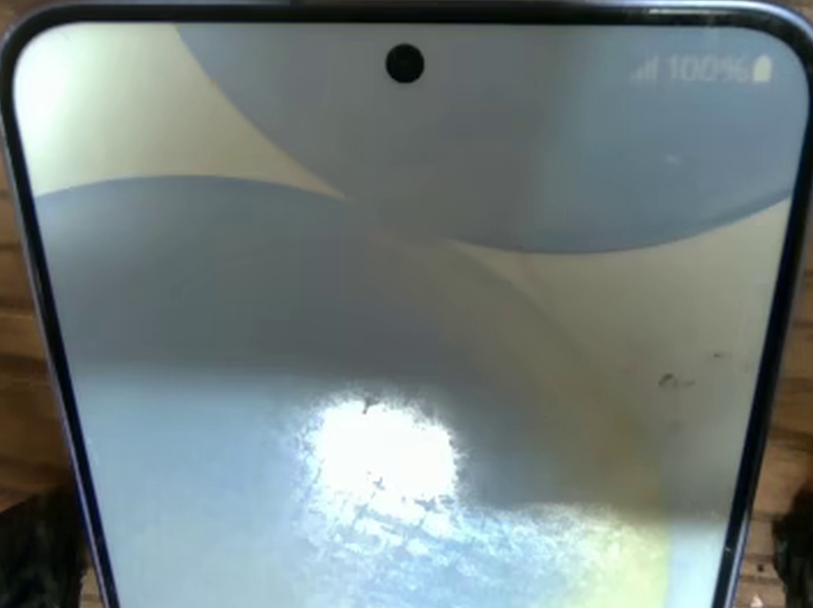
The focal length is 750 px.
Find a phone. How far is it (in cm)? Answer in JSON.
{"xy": [415, 222], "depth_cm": 7.6}
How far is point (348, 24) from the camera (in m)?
0.070
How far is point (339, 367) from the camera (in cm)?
8.3
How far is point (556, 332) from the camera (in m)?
0.081
